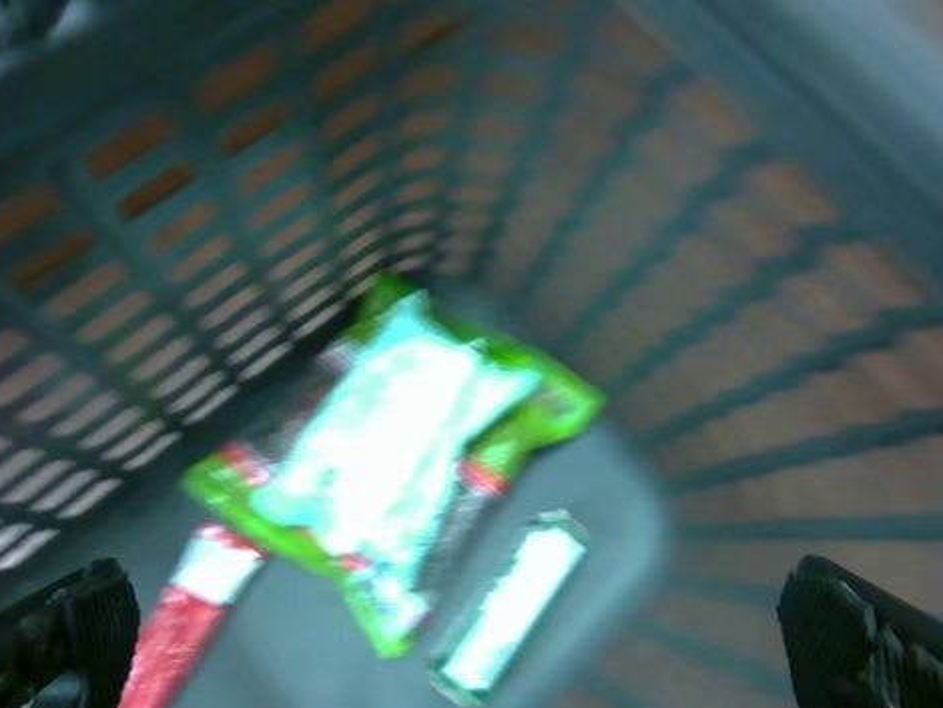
Check the distance from my fingertips to the red packet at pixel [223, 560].
A) 11.2 centimetres
B) 17.2 centimetres
C) 7.3 centimetres
D) 26.5 centimetres
Answer: D)
